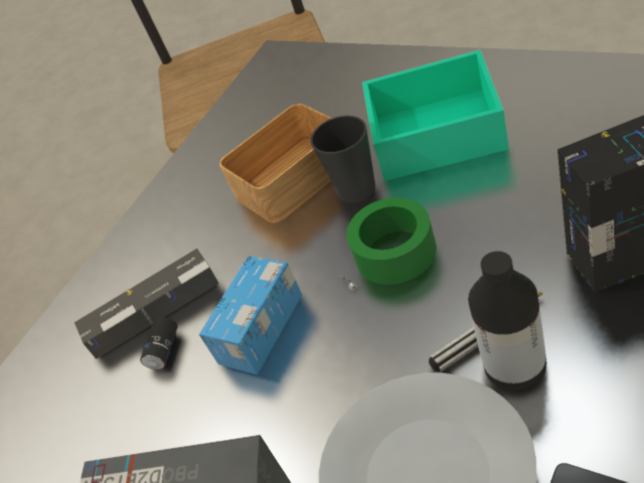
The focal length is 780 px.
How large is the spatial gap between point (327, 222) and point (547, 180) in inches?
12.00

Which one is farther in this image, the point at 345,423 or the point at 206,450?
the point at 345,423

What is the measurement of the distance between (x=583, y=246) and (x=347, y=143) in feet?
1.248

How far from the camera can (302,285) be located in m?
1.034

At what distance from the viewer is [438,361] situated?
0.869 metres

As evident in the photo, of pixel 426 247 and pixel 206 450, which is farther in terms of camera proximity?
pixel 426 247

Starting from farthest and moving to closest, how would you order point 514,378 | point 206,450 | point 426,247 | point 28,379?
point 28,379
point 426,247
point 514,378
point 206,450

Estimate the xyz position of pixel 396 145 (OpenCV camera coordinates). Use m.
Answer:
(0.104, -0.134, 1.085)

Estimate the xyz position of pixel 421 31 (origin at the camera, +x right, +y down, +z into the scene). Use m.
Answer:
(0.343, -0.726, 2.699)

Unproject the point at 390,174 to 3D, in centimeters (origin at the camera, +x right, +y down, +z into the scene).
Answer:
(9.9, -9.6, 112.1)

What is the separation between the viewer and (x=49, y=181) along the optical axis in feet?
8.881

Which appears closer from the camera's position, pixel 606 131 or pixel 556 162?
pixel 606 131

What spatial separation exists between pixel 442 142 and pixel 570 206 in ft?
0.875

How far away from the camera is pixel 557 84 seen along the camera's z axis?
1169mm

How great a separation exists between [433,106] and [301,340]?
18.02 inches

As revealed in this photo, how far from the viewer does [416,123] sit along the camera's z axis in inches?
47.05

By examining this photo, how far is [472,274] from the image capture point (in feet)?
3.169

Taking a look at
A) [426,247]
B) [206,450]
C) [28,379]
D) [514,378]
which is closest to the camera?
[206,450]

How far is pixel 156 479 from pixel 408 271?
0.438 m

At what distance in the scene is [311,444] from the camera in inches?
34.04

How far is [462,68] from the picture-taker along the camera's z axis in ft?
3.861

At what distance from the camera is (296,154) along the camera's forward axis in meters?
1.225

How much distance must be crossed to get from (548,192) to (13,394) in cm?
76.0
